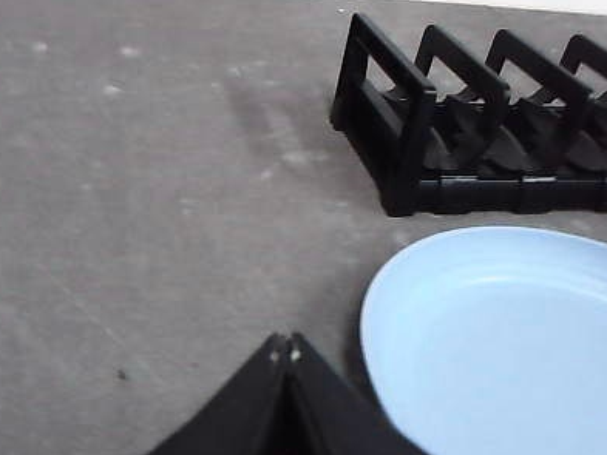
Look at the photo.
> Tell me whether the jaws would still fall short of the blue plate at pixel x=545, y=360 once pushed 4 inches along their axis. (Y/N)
Y
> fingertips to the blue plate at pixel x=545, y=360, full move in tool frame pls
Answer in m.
0.116 right, 0.098 down and 0.155 forward
